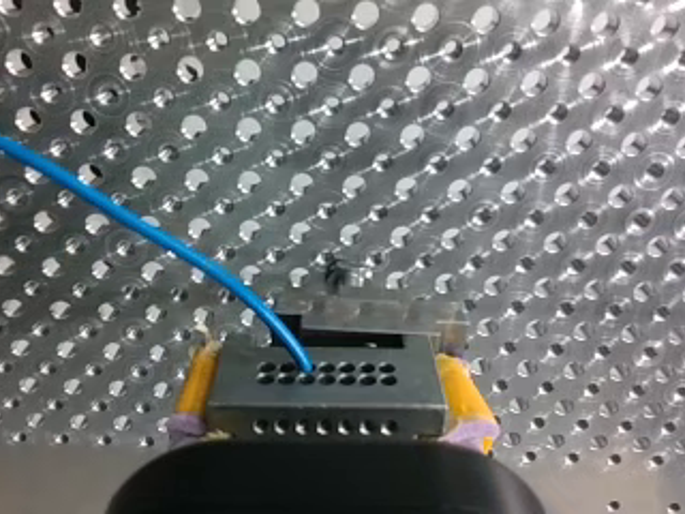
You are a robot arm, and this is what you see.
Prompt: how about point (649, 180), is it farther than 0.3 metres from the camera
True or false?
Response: False.

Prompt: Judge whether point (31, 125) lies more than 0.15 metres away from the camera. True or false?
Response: True.

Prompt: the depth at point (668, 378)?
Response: 0.285 metres.

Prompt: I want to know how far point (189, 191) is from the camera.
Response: 0.245 metres.

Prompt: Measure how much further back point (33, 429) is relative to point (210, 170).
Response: 0.053 metres.

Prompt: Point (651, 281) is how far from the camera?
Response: 0.264 metres.

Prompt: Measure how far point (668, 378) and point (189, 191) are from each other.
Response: 0.218 metres.

